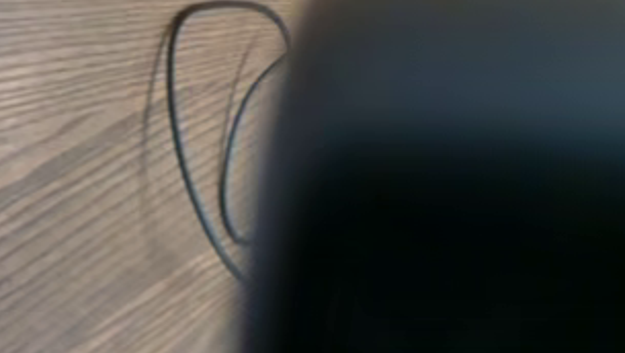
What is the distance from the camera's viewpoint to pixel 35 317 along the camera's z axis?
0.35 m

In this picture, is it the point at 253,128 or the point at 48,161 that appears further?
the point at 253,128

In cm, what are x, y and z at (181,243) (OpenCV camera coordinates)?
(-8.6, 4.4, 46.3)

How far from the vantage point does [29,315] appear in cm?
34.6

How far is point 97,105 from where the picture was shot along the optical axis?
1.217ft

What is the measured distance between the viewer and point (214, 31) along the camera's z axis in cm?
47.0

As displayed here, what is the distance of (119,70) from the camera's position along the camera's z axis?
385 mm

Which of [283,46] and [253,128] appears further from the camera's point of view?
[283,46]

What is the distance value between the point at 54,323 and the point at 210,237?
0.486 feet

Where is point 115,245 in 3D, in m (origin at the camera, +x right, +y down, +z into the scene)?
(-0.111, 0.038, 0.400)

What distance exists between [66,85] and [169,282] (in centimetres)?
16.0

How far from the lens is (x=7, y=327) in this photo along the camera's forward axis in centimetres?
33.6

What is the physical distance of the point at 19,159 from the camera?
1.076 ft

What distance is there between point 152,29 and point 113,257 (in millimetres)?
135

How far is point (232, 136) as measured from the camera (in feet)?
1.68

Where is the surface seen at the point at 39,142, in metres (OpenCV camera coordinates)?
(-0.131, -0.017, 0.338)

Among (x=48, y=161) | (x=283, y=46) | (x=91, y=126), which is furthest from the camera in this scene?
(x=283, y=46)

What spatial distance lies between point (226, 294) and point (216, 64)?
176 mm

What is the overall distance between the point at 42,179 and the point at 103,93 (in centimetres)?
5.9

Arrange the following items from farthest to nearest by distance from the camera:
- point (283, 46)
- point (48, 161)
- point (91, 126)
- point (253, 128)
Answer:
point (283, 46)
point (253, 128)
point (91, 126)
point (48, 161)

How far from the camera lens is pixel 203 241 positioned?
19.32 inches

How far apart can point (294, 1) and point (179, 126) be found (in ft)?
0.65
